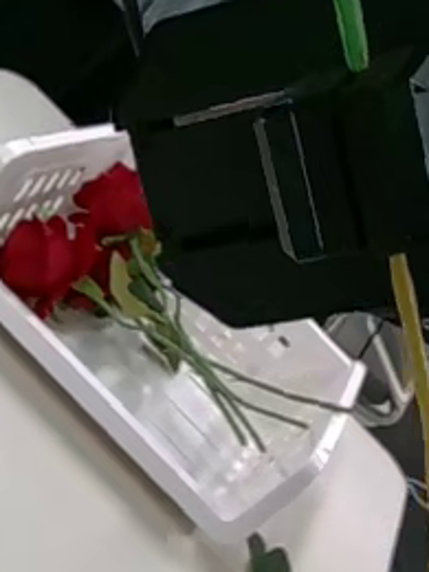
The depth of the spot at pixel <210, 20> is 6.8 inches.
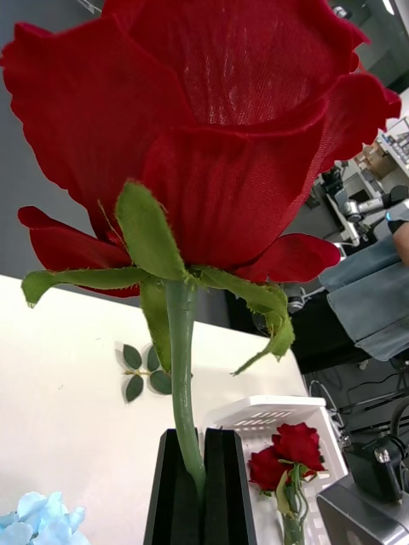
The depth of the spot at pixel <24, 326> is 18.3 inches.
